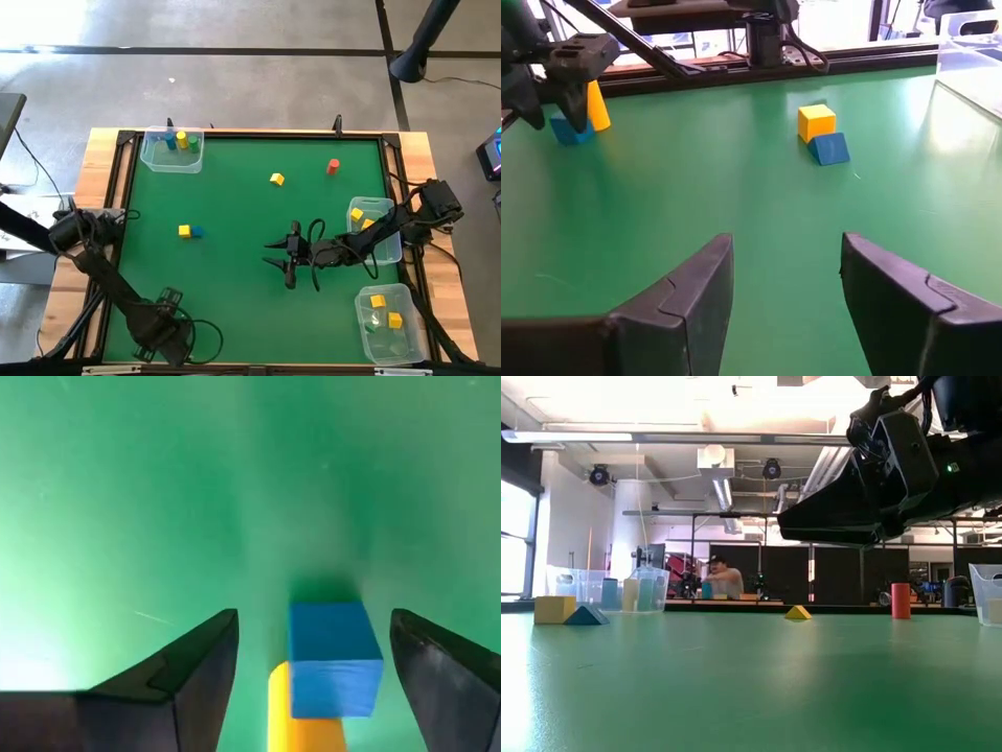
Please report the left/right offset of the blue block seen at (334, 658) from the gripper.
0.5 centimeters to the right
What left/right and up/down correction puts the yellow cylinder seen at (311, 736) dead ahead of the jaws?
0.2 centimeters to the left, 3.9 centimeters down
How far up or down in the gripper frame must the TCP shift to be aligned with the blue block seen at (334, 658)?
0.8 centimeters down
